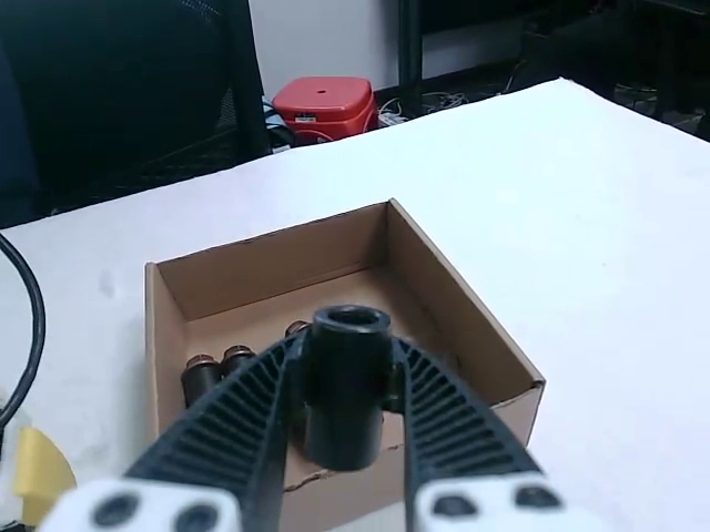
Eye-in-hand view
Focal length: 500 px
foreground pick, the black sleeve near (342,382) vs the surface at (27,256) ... the black sleeve near (342,382)
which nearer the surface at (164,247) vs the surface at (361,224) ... the surface at (361,224)
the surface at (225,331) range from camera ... 29.8 cm
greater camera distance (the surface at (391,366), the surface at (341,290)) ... the surface at (341,290)
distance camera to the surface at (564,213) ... 36.5 cm
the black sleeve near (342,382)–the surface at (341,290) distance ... 19.9 cm
